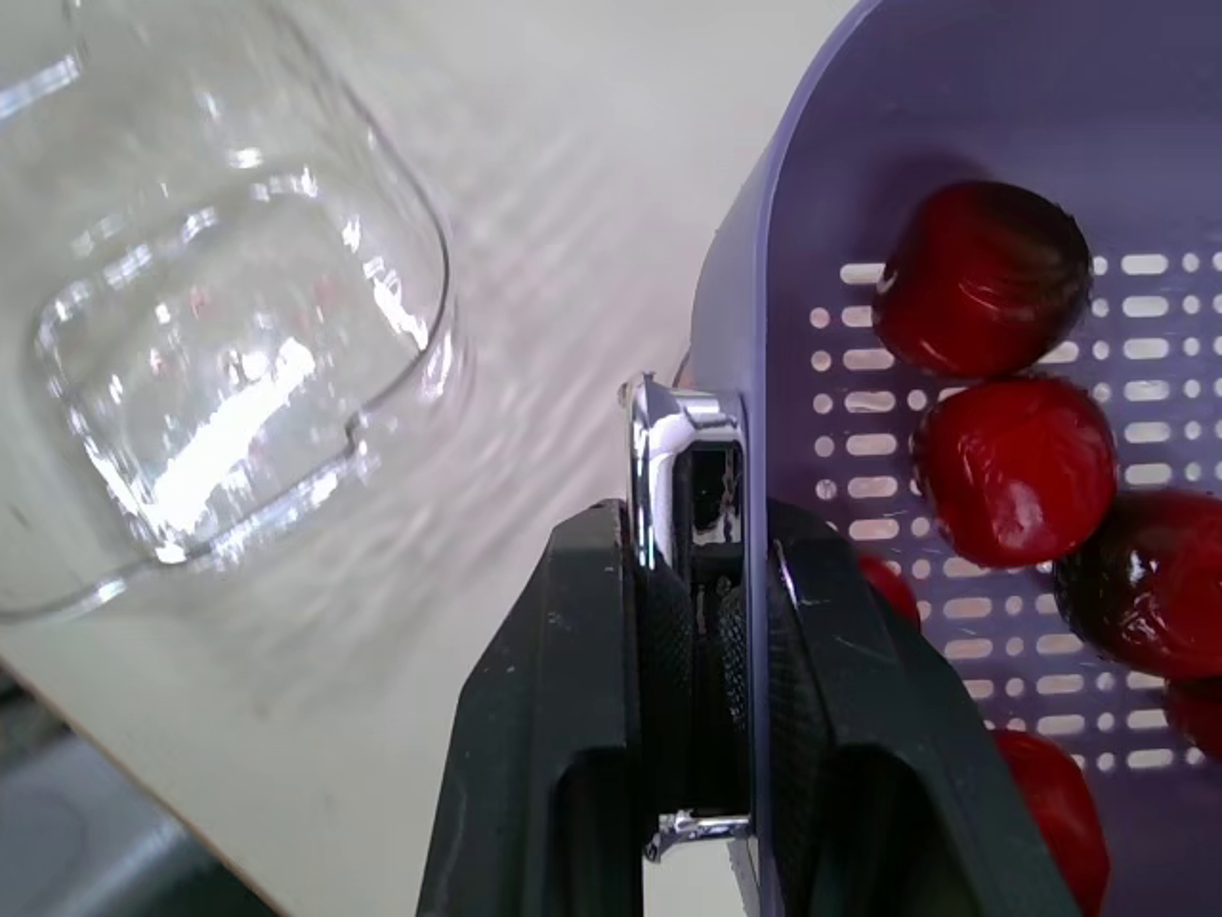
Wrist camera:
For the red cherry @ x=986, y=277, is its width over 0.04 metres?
no

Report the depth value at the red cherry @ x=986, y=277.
about 0.112 metres

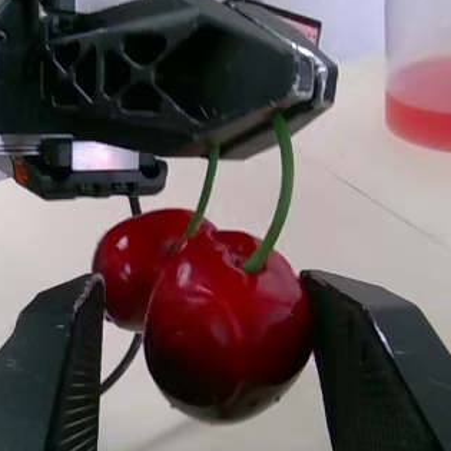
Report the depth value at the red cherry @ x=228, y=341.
about 0.082 metres

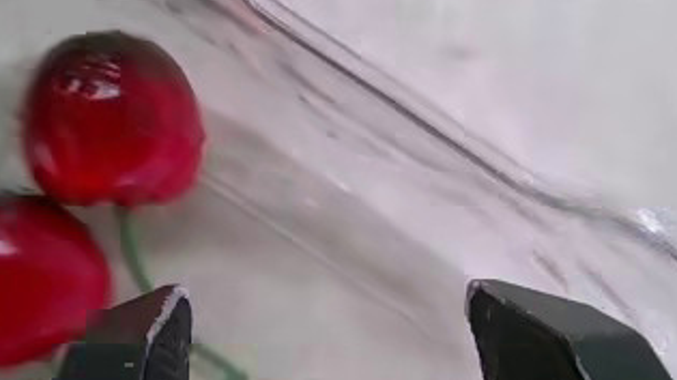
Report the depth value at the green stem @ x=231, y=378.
about 0.167 metres

